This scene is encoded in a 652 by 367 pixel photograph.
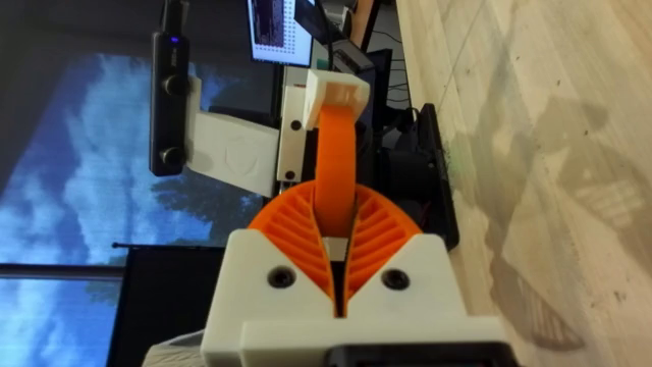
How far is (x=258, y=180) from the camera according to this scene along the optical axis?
281 mm

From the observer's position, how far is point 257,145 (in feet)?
0.899

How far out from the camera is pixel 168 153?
256mm

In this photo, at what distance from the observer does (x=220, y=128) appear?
270 mm

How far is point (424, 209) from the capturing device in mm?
452

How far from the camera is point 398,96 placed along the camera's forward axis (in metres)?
1.005

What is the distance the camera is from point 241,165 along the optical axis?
278 mm

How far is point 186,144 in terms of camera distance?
0.264 meters

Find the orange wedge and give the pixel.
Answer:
(336,153)
